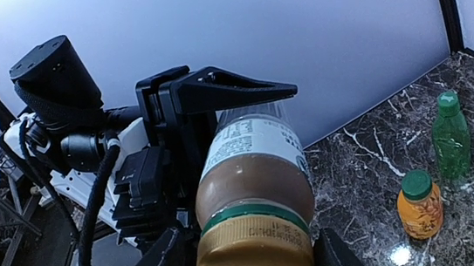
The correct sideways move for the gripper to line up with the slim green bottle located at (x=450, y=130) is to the right.
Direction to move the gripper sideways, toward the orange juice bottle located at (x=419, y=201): right.
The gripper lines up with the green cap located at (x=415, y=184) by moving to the right.
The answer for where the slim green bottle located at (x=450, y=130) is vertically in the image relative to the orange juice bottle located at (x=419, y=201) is up.
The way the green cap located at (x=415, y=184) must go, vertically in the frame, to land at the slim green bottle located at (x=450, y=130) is up.
